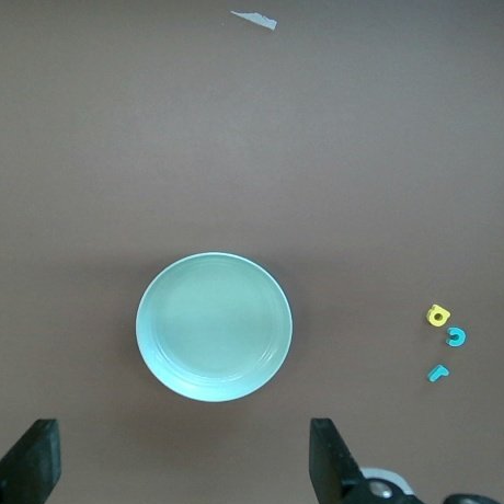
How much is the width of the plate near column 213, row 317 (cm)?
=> Around 19.7cm, I'd say.
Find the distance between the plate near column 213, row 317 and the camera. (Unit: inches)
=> I'd say 21.9in.
